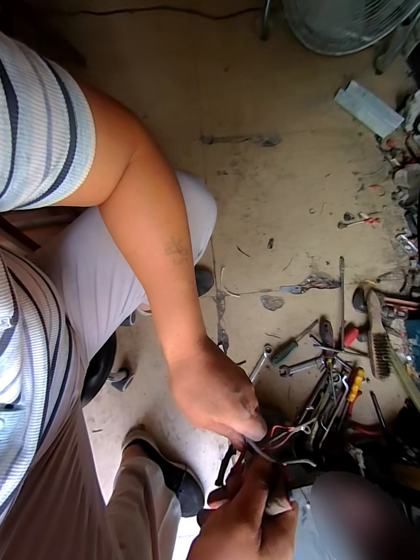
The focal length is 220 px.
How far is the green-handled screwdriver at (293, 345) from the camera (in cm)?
64.0
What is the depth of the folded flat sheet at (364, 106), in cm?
84.7
